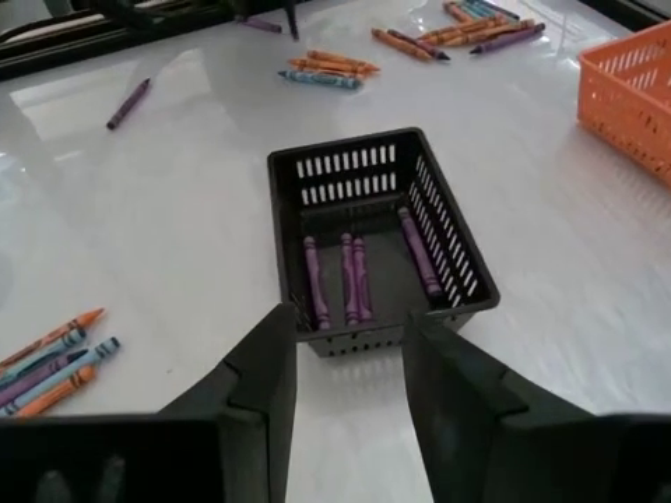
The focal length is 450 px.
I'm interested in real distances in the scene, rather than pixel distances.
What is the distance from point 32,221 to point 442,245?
348mm

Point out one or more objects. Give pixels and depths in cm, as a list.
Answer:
- black basket (382, 239): 33.4 cm

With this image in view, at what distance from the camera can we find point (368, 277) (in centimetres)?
31.3

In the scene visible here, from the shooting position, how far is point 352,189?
0.350 meters

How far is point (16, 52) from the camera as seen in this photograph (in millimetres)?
574

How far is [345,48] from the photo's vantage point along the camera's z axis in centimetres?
52.0

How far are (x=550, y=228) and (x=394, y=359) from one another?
153 mm

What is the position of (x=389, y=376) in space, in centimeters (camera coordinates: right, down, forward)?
(3.1, 7.4, 27.1)

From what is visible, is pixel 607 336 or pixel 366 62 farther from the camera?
pixel 366 62

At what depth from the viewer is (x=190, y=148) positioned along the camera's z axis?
427 millimetres

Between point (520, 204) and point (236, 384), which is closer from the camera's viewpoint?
point (236, 384)

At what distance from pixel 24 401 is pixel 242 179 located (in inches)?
9.06

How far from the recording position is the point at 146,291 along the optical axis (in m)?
0.325

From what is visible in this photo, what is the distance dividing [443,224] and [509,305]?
0.220 ft

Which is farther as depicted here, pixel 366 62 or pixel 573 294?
pixel 366 62

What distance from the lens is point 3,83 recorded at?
551 mm

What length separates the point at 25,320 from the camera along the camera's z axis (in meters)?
0.315

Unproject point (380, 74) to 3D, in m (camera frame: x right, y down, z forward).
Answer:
(0.047, -0.186, 0.479)
